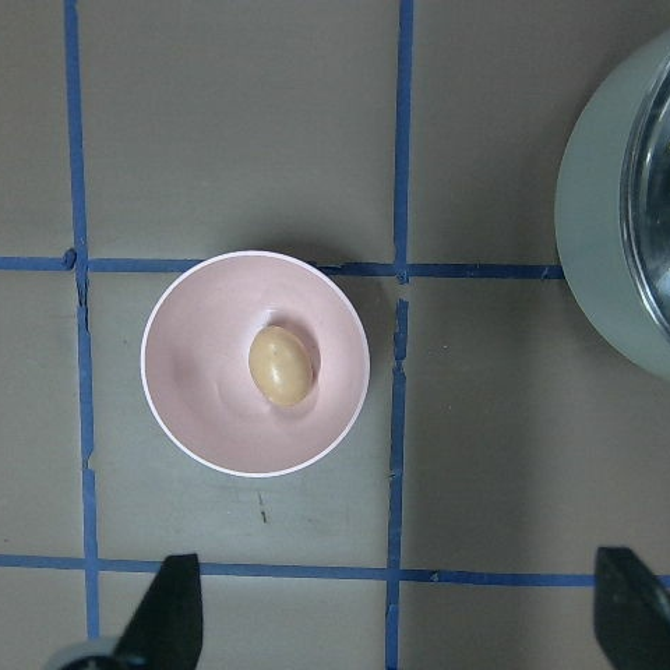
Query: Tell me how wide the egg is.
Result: Something like 54 millimeters.
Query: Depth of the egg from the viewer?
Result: 449 millimeters or so.
